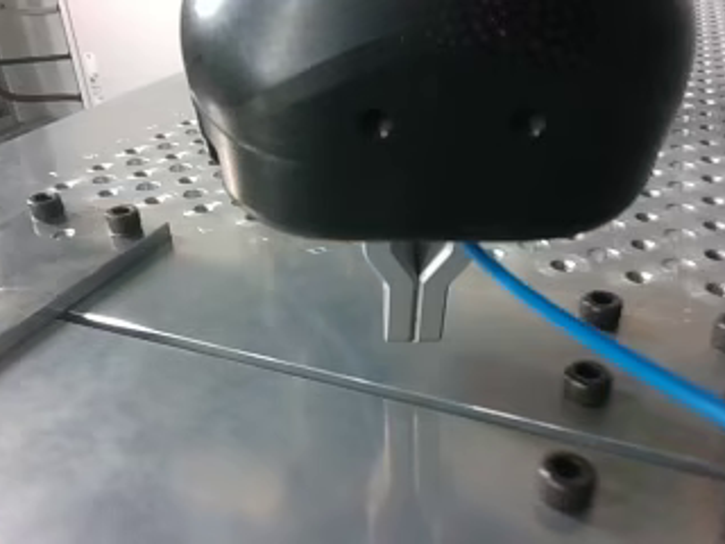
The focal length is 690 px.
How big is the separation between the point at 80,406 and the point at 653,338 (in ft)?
0.43

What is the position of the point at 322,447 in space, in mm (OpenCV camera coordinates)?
(-8, 34, 134)

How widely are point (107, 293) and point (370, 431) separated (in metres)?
0.09

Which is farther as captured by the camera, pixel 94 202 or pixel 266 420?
pixel 94 202

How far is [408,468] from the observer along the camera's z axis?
128 millimetres

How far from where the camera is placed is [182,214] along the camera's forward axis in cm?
23.3

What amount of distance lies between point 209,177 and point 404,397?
0.475 feet

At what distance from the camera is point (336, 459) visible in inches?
5.14

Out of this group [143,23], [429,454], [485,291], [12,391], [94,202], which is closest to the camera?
[429,454]

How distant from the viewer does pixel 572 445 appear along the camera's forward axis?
0.13 metres

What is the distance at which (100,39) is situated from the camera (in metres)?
1.57

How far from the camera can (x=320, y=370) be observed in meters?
0.15

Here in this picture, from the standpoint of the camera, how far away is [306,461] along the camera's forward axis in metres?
0.13

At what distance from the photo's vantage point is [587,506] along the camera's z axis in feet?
0.39

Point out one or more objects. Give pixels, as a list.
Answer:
- cable [644, 375]

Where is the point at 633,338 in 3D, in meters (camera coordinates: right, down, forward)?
(0.064, 0.016, 0.163)

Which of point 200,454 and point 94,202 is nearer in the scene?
point 200,454

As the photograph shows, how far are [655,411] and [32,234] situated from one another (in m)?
0.18
